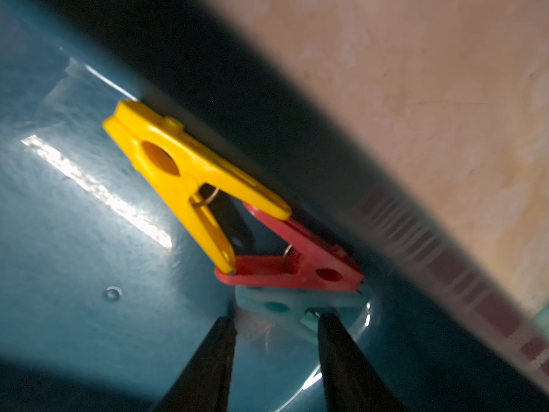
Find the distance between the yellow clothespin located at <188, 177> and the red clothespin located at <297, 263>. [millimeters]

50

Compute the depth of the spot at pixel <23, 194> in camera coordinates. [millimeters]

70

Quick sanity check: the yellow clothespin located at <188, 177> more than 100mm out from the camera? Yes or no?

no

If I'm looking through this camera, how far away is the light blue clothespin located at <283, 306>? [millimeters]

99

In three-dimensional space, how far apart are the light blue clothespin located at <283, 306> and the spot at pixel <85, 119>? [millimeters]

93

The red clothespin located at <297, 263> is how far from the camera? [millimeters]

90

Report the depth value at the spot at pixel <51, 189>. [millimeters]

71

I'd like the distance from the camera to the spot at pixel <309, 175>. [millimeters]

89

